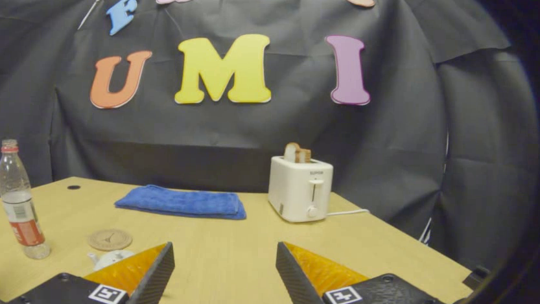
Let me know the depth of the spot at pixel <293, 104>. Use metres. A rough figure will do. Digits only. 0.68
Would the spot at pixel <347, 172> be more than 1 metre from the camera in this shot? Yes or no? no
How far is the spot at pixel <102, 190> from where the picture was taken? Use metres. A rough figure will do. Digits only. 0.55
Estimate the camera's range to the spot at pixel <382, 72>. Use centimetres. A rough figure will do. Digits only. 65
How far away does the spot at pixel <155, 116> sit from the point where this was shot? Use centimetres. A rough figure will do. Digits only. 67
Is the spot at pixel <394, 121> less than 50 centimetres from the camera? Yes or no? no
